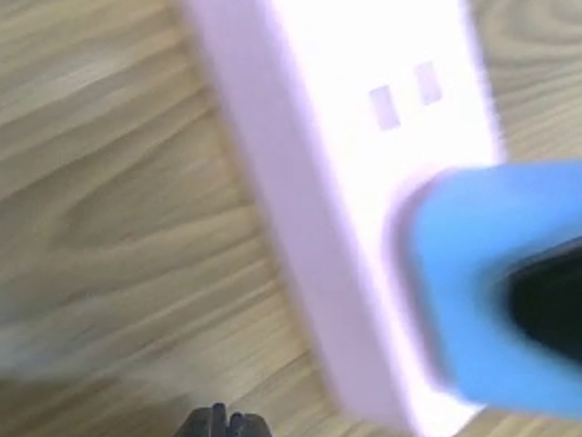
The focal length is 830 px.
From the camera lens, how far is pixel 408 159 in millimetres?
152

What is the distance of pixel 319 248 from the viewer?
153 millimetres

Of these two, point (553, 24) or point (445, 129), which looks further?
point (553, 24)

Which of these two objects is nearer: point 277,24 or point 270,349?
point 277,24

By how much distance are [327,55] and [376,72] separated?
1.1cm

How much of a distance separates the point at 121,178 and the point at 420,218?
0.170ft

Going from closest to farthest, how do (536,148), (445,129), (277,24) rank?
1. (277,24)
2. (445,129)
3. (536,148)

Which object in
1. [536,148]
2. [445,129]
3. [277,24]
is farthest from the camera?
[536,148]

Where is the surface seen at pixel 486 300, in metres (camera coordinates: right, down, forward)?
(0.031, 0.013, 0.134)

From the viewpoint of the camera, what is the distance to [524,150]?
22.1 centimetres

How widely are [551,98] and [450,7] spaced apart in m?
0.08

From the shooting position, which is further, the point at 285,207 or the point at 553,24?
the point at 553,24

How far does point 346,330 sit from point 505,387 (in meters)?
0.03

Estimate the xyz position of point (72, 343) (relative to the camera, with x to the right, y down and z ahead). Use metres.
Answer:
(-0.037, 0.021, 0.138)

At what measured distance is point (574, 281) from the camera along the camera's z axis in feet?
0.38

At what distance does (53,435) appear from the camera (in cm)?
13.5

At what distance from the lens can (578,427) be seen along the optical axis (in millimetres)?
240

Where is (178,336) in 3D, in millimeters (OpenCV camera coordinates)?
(-21, 22, 152)

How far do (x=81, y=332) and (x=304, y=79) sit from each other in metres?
0.06

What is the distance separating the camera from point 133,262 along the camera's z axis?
5.75 inches

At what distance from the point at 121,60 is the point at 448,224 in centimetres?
6.2

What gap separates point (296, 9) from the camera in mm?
136

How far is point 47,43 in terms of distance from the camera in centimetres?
13.7
